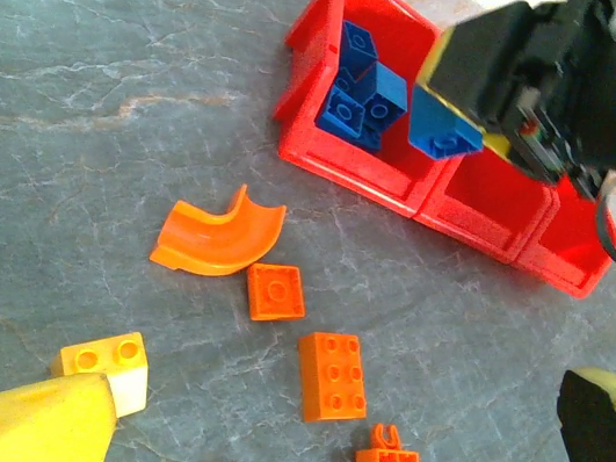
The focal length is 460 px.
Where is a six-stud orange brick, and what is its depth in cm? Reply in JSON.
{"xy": [331, 375], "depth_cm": 25.9}
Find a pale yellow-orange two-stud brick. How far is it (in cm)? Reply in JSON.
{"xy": [107, 361], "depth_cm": 18.6}
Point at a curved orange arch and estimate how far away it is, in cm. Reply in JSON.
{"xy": [215, 236], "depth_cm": 26.2}
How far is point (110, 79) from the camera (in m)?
0.280
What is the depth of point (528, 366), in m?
0.409
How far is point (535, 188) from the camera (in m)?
0.406
